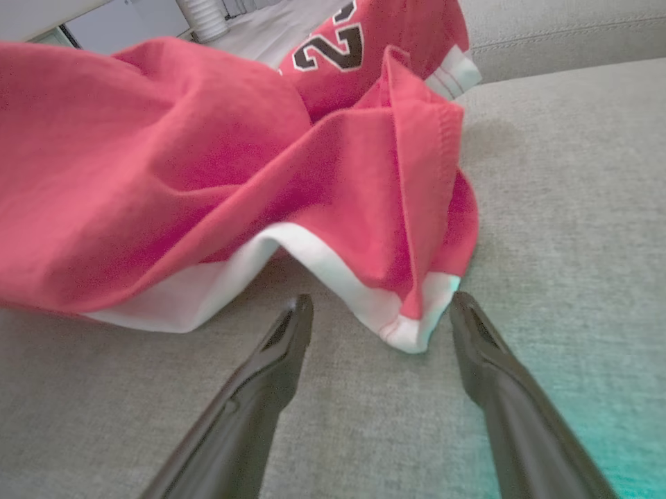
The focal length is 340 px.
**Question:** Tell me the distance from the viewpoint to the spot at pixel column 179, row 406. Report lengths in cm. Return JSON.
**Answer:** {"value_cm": 12.1}

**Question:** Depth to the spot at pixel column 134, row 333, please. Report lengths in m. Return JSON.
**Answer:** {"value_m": 0.157}

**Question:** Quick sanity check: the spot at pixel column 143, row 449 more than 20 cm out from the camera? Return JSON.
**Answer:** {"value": false}

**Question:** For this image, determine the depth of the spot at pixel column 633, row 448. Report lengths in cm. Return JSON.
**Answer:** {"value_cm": 6.5}

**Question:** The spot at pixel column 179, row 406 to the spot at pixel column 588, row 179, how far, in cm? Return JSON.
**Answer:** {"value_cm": 17.5}

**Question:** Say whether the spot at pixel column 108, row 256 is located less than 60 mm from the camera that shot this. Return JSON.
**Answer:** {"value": false}

